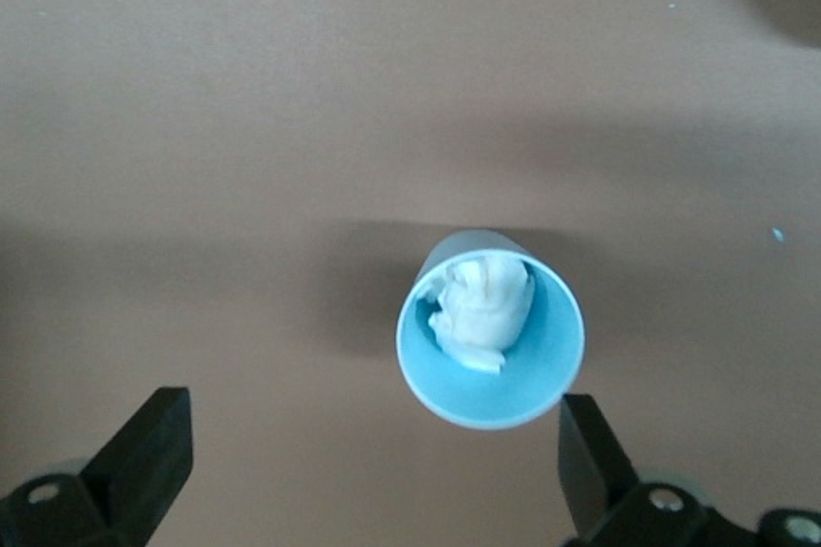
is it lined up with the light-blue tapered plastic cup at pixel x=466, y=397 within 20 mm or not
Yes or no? no
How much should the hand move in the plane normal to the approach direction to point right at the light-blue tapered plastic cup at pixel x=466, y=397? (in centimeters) right by 3 cm, down by 4 cm
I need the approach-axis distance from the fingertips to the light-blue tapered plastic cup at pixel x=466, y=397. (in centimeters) approximately 11 cm
